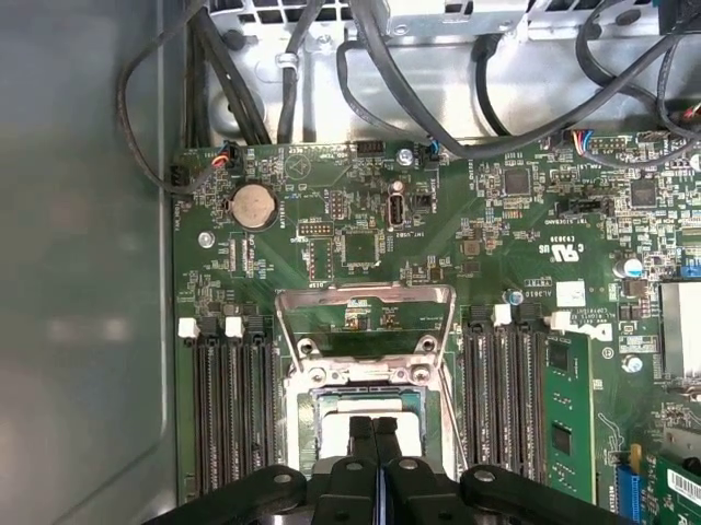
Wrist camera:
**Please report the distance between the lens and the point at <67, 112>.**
~0.137 m

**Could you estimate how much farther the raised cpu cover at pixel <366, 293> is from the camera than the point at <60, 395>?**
~0.070 m

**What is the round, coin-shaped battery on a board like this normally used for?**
Keeping the clock and settings powered

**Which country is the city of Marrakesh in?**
Marrakesh is in Morocco.

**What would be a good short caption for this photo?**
Robot gripper over a server motherboard

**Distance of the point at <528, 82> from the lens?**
~0.216 m

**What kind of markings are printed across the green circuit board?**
It has small white printed letters, numbers and symbols all over it.

